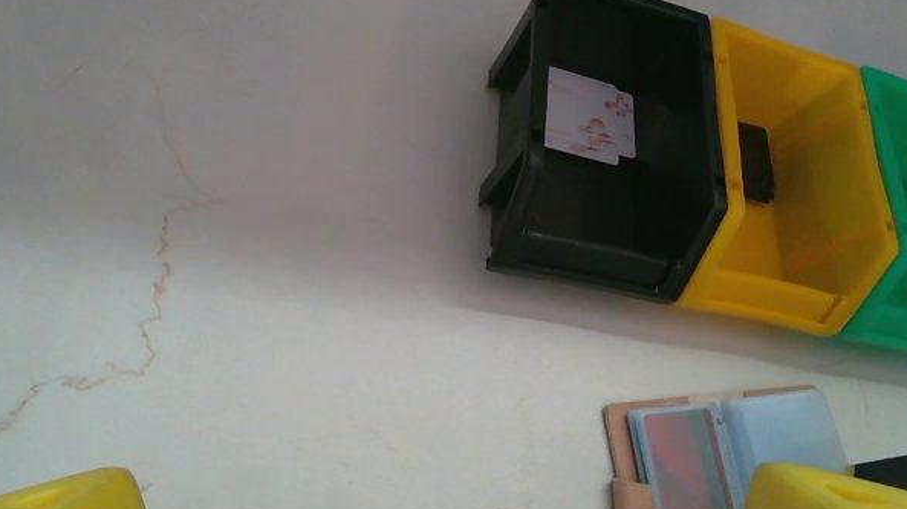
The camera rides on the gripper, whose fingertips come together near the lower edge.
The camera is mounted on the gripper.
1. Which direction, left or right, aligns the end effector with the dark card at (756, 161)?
In this image, the dark card at (756, 161) sits on the gripper's right.
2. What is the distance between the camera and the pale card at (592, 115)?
In this image, the depth of the pale card at (592, 115) is roughly 0.414 metres.
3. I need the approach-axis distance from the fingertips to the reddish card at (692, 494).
Along the gripper's pointing direction, the reddish card at (692, 494) lies ahead of the fingertips by 0.183 metres.
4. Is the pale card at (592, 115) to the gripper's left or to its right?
Aligning the TCP with the pale card at (592, 115) requires a shift to the right.
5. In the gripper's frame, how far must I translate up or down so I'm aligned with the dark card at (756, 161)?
For the arm to point straight at the dark card at (756, 161), its up/down shift in gripper coordinates is 0.045 metres down.
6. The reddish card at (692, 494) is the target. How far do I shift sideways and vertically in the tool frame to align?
In the end effector's frame, pointing the fingers straight at the reddish card at (692, 494) calls for a shift of 0.145 metres right and 0.188 metres down.
